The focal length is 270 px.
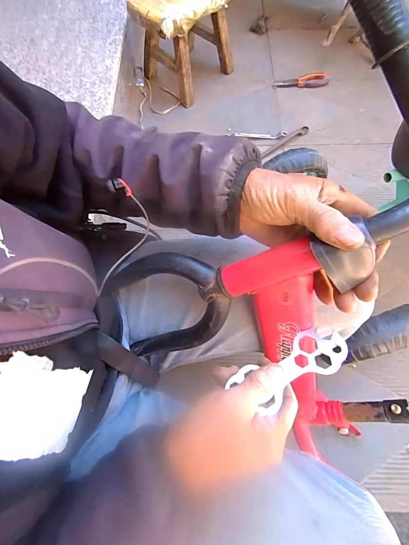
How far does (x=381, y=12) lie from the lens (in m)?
0.157

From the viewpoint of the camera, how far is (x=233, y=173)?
9.03 inches

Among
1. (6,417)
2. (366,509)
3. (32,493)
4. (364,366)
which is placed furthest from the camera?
(364,366)

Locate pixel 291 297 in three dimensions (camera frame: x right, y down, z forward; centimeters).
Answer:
(8.0, 2.2, 25.5)

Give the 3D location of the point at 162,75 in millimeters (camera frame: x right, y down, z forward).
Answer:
(-149, -701, 920)

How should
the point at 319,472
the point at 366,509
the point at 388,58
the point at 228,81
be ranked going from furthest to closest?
the point at 228,81 → the point at 319,472 → the point at 366,509 → the point at 388,58

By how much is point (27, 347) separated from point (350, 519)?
0.325 metres

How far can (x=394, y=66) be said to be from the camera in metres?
0.170

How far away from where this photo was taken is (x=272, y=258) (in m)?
0.242

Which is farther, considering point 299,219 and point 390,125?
point 390,125

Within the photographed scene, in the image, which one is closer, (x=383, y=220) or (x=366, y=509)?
(x=383, y=220)

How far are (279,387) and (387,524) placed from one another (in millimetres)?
179

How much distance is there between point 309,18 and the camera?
99.9 centimetres

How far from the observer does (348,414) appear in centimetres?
40.7

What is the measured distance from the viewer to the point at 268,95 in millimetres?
906

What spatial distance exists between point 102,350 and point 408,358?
0.649 m

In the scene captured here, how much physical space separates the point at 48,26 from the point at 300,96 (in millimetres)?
823

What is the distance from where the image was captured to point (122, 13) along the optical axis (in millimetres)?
784

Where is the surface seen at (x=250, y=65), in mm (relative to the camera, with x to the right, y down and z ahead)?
(168, -754, 944)

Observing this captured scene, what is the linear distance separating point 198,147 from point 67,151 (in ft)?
0.404

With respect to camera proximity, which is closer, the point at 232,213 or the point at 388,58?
the point at 388,58

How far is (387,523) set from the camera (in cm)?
28.2

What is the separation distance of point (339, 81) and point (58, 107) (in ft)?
3.288
